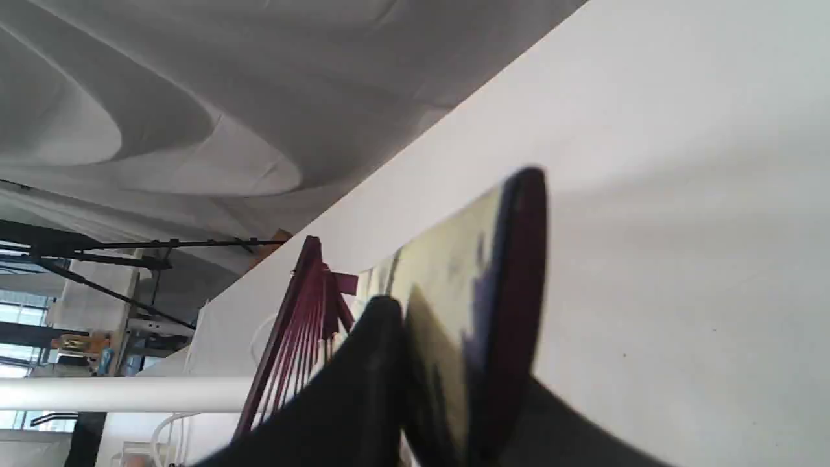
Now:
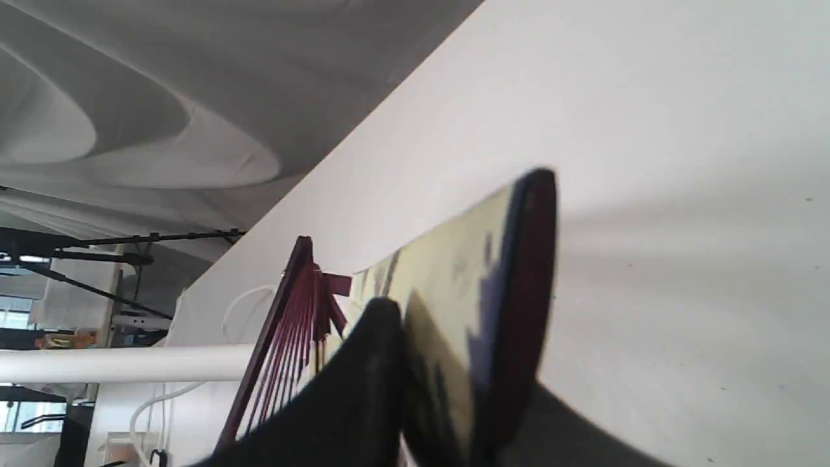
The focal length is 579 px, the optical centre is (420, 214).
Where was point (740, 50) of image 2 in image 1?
out of view
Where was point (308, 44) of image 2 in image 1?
[340, 58]
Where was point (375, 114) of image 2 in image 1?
[412, 136]
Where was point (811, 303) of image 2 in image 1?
out of view
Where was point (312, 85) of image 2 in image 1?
[341, 99]
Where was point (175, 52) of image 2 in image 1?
[206, 61]
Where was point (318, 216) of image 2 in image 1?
[348, 236]
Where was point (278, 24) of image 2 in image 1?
[311, 37]
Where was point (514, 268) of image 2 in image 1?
on the gripper
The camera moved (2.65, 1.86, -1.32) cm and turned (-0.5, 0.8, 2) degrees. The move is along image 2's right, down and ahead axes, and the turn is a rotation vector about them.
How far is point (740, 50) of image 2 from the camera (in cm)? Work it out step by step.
Match in image 1: out of view, so can't triangulate
Depth ≈ 27.4 cm
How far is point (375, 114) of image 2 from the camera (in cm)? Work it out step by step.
Match in image 1: (412, 136)
Lens distortion: small
With the camera's turn undone = (412, 136) rotated by (0.5, -0.8, -2) degrees = (401, 131)
Parallax in x = 401 − 375 = 26 px
Pixels from centre = 401 − 420 = -19 px
Depth = (focal length × move right − pixels from centre × move ahead) / parallax = (579 × 2.65 − (-19) × (-1.32)) / 26 = (1534.35 − 25.08) / 26 = 1509.27 / 26 = 58.0 cm
